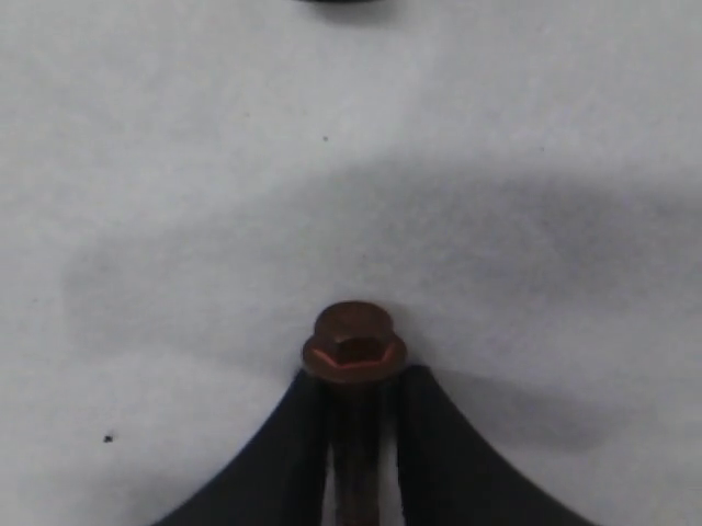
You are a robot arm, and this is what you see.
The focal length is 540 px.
(1) Along the viewing direction, how far away is the spot at column 346, row 386? (in centimetres)
Solution: 9.8 cm, roughly.
(2) Please compute the straight-line distance between the spot at column 36, row 292 and the spot at column 346, row 386. (in centimetres)
Solution: About 6.5 cm.
(3) How far does the camera sit from the spot at column 68, row 445? (in centimetres)
Solution: It's 11.9 cm away.
(4) Give the depth of the spot at column 451, row 35 relative to the camera. (in centimetres)
Solution: 9.6 cm, roughly.
(5) What's the camera depth reading for the spot at column 252, row 482? (in centimetres)
Solution: 6.9 cm or so.
(6) what depth is the spot at column 36, row 292 at
(in centimetres)
Solution: About 10.8 cm from the camera.
(7) How far into the scene is the spot at column 466, row 201, counting from the camera? (in centimetres)
Solution: Approximately 10.6 cm.
(8) Distance of the spot at column 361, row 309 from the lens? (in centimetres)
Solution: 10.9 cm, roughly.
